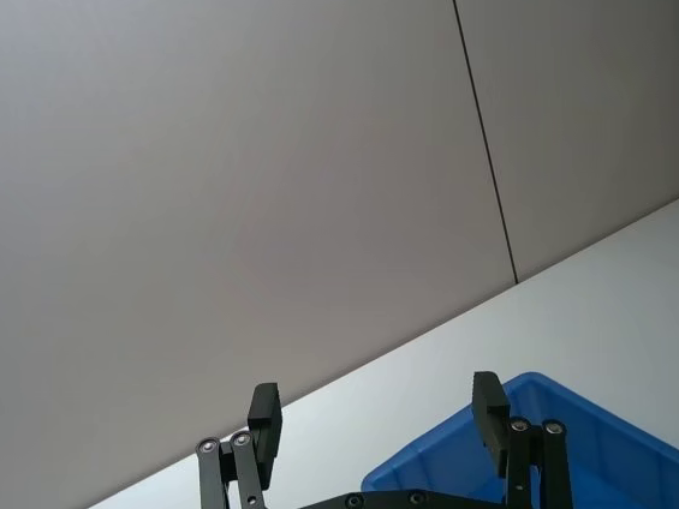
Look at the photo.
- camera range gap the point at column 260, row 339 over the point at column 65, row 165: 11.0 cm
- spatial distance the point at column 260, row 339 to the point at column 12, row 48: 37.8 cm
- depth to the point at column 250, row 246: 53.8 cm
